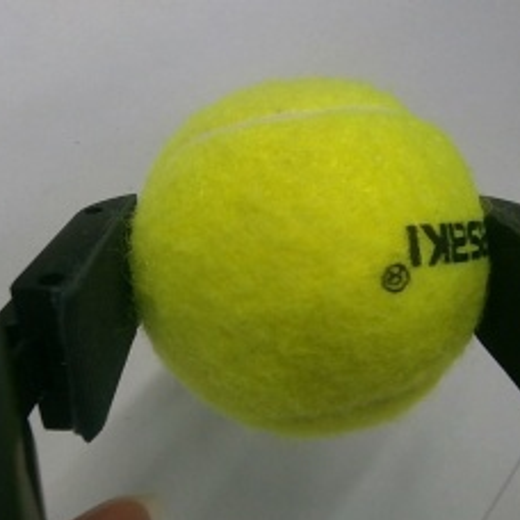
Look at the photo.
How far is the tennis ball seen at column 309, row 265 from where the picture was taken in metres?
0.078m

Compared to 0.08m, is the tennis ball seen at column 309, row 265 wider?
No

